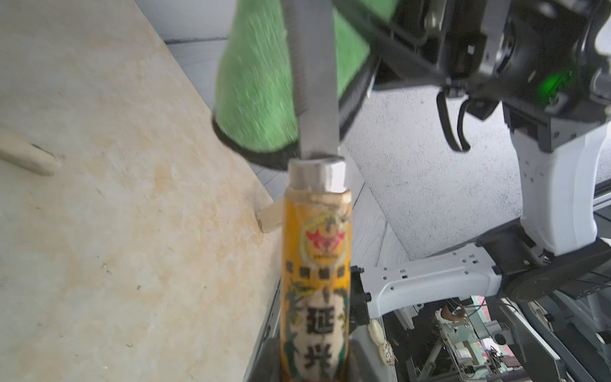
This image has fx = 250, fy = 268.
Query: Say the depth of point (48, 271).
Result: The depth is 19.9cm.
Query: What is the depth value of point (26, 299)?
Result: Close to 18.1cm.
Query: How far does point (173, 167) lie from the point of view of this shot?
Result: The camera is 37.8cm from point (173, 167).
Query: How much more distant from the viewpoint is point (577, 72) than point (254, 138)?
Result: About 4.1cm.
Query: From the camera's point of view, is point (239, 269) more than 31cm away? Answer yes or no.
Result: yes
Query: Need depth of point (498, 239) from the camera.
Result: 37.6cm from the camera.
